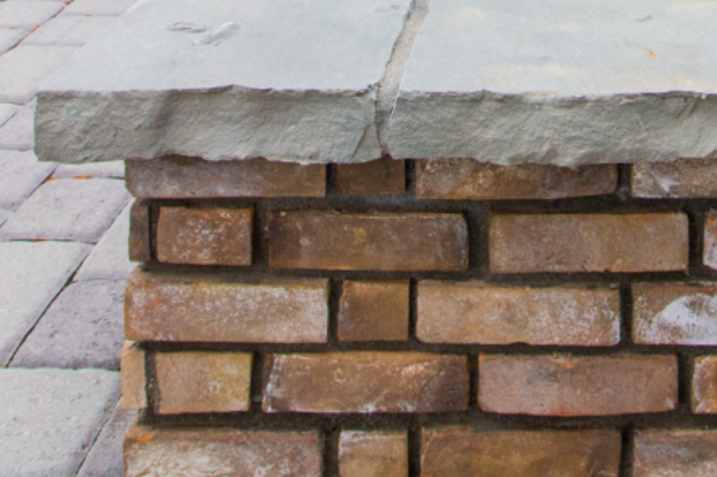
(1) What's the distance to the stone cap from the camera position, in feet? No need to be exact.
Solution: 6ft
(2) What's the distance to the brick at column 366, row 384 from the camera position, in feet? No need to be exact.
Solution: 6ft
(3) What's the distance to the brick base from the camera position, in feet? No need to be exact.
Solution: 6ft
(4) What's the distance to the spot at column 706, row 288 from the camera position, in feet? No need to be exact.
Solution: 6ft
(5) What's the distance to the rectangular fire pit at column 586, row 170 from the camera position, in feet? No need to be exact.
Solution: 5ft
